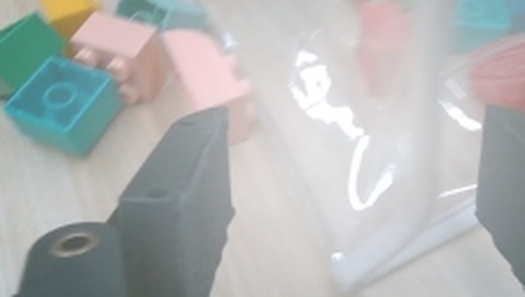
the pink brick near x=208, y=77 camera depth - 208 mm.
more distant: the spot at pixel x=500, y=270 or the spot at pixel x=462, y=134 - The spot at pixel x=462, y=134.
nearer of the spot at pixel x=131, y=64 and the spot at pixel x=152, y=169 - The spot at pixel x=152, y=169.
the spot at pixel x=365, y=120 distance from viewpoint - 232 mm.
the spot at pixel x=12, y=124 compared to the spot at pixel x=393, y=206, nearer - The spot at pixel x=393, y=206.
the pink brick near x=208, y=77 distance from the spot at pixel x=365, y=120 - 75 mm.
